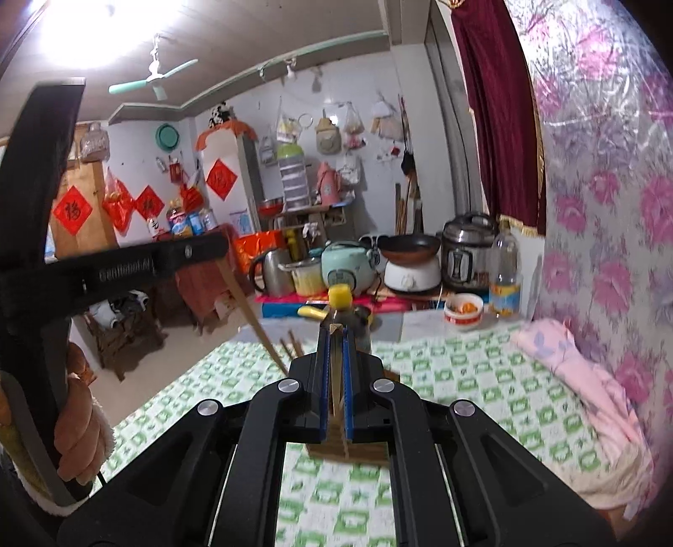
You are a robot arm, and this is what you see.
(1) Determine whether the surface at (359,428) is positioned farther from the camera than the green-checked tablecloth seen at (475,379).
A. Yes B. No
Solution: B
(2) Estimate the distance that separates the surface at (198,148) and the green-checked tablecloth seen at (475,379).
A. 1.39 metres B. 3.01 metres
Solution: B
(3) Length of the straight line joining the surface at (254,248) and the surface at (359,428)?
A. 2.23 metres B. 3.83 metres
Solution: A
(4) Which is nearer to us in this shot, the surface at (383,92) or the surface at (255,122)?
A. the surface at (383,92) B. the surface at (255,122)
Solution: A
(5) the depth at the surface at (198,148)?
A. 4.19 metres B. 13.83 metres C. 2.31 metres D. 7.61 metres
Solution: C
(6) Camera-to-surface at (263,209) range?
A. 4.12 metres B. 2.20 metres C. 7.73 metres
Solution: B
